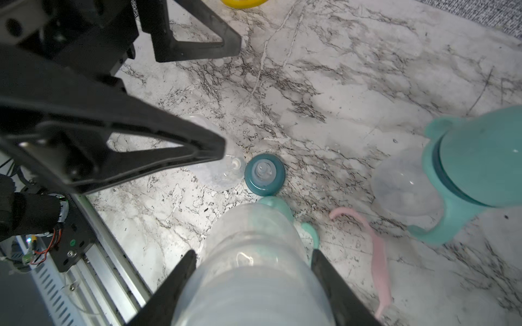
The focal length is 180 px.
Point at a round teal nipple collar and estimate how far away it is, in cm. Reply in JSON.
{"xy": [265, 175], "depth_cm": 28.7}
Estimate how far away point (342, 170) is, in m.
0.301
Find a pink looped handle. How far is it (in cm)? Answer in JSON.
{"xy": [375, 253], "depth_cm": 26.0}
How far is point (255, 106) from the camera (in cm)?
35.8
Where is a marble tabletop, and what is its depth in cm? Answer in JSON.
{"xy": [339, 84], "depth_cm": 34.8}
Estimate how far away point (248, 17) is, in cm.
43.1
